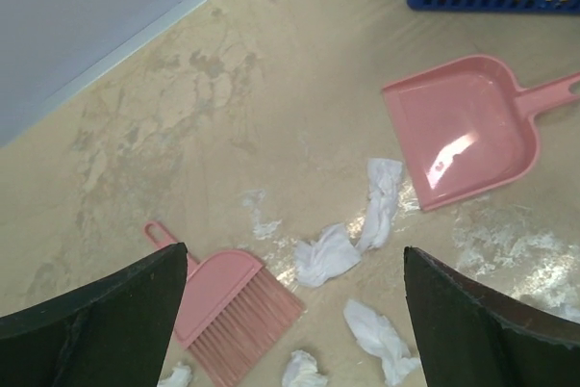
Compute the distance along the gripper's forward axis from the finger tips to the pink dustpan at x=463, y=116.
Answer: 248 millimetres
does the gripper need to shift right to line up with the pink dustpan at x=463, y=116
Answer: yes
